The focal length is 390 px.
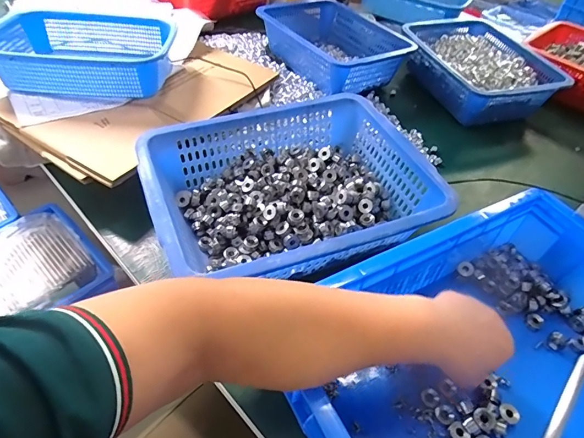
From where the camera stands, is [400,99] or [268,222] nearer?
[268,222]

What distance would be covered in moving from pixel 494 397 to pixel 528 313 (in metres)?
0.14

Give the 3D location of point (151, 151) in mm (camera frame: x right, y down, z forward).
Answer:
(-198, -95, 544)

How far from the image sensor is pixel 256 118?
22.76 inches

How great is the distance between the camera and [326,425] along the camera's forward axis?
1.005ft

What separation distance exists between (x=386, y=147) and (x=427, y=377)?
32.0 cm

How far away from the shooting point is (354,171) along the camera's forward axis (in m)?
0.61

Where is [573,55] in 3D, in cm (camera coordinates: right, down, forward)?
(63.8, -37.2, 88.2)

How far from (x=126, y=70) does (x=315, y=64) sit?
1.306 feet

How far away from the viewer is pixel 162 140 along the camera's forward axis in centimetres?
54.8

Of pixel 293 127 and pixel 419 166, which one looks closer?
pixel 419 166

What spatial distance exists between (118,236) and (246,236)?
18.9 centimetres

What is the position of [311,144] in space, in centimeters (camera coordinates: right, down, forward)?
(3.2, -12.1, 63.6)

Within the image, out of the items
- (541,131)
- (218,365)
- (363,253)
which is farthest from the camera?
(541,131)

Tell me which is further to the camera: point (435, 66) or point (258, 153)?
point (435, 66)

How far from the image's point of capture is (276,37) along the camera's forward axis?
35.37 inches

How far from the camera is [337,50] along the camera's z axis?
3.074 feet

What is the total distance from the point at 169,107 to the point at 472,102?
1.816 ft

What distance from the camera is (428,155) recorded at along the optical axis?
0.72 meters

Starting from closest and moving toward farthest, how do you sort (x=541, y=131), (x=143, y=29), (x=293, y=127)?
(x=293, y=127)
(x=143, y=29)
(x=541, y=131)

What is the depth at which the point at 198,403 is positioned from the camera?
0.60 metres

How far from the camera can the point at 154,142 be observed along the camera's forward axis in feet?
1.78

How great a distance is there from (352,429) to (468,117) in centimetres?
61.8
